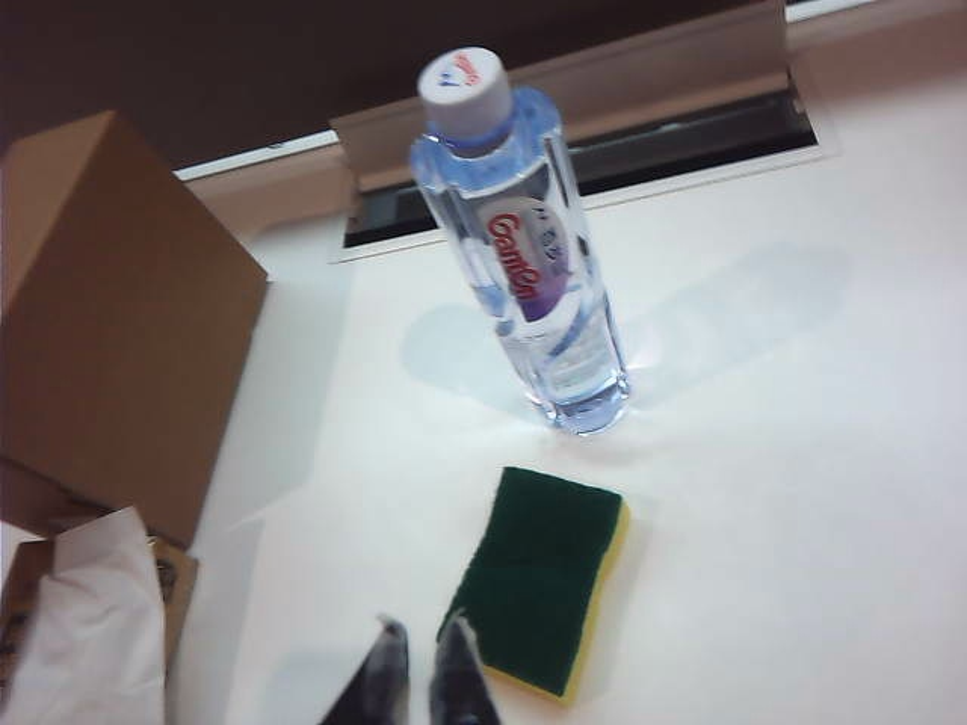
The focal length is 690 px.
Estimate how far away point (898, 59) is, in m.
0.51
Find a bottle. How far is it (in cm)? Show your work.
Location: (522, 257)
Edges: (454, 259), (586, 224)
Size in pixels = sqrt((586 - 454)^2 + (259 - 224)^2) = 137 px
Actual size ≈ 5.9 cm
Distance = focal length * actual size / size in pixels = 690 * 5.9 / 137 = 29.7 cm
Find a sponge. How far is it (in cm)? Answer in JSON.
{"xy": [543, 582], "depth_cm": 35.2}
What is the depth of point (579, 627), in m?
0.33
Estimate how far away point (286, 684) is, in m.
0.39
